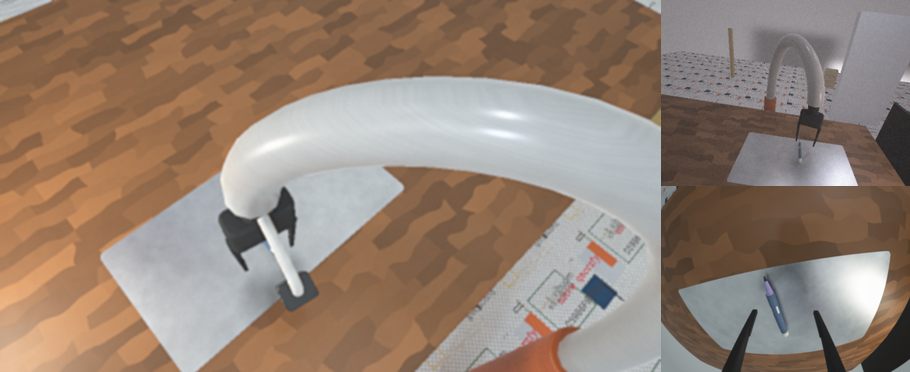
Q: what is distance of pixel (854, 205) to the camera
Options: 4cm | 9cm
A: 9cm
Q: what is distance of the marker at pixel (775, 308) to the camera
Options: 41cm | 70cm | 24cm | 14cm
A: 14cm
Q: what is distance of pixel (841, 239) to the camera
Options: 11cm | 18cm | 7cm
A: 11cm
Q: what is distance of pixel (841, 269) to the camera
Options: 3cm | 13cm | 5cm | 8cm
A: 13cm
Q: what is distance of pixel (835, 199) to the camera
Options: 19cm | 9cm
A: 9cm
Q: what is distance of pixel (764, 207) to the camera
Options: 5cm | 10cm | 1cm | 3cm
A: 10cm
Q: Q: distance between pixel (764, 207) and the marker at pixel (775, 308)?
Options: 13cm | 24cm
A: 13cm
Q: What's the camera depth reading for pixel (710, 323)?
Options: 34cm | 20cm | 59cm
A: 20cm
